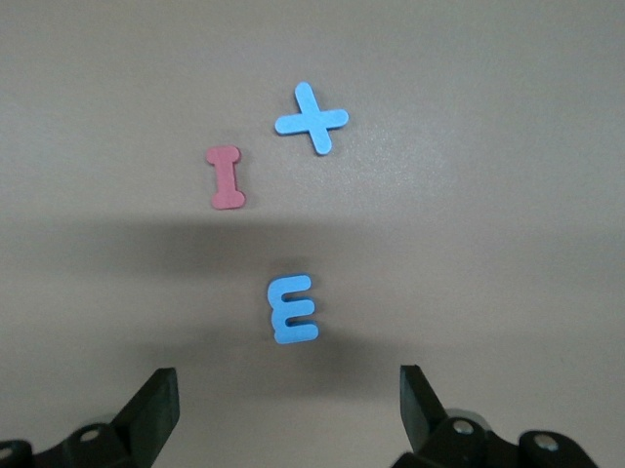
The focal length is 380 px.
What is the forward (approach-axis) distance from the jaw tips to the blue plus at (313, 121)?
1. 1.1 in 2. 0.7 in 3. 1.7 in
3
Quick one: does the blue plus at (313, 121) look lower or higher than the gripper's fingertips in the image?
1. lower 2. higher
2
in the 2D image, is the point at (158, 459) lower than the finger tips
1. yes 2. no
1
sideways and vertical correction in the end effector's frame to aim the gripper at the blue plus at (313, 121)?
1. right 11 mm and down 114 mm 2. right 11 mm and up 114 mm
2
